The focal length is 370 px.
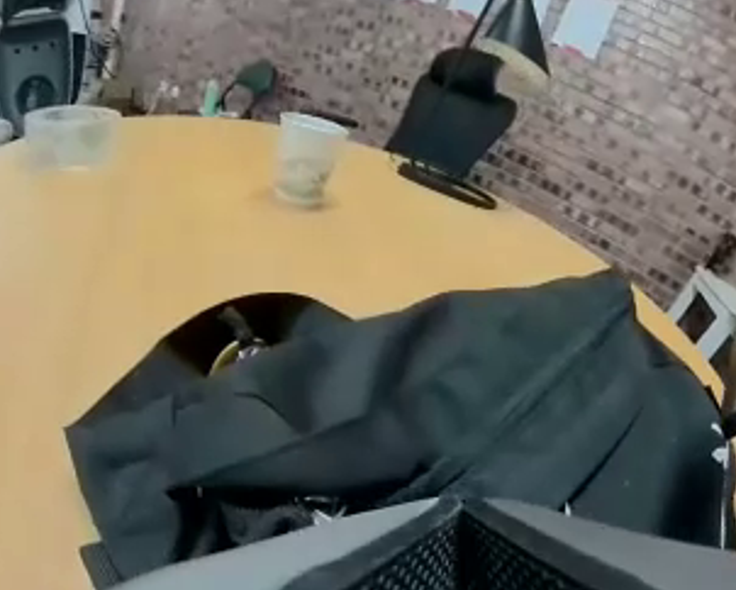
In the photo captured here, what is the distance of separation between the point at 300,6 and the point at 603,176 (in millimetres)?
2087

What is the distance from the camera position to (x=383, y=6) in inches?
70.48

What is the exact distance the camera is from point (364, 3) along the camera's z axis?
1846 millimetres

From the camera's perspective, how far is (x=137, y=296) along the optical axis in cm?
22.5

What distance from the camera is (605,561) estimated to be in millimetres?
52

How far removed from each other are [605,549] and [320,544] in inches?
2.54

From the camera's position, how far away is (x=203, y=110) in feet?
7.292

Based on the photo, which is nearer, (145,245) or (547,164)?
(145,245)

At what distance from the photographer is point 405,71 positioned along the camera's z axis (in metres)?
1.836

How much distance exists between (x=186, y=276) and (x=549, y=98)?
1791 millimetres

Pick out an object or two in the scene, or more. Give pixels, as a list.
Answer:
- clear plastic cup (71, 137)

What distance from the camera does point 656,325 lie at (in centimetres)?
42.5

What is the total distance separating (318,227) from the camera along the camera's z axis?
0.385 m

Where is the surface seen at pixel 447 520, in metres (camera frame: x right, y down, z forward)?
(0.020, 0.063, 0.090)

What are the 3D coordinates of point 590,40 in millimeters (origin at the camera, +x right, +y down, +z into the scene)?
(928, -1183, 1286)

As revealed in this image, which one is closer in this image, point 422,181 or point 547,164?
point 422,181

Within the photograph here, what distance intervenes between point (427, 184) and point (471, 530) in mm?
679
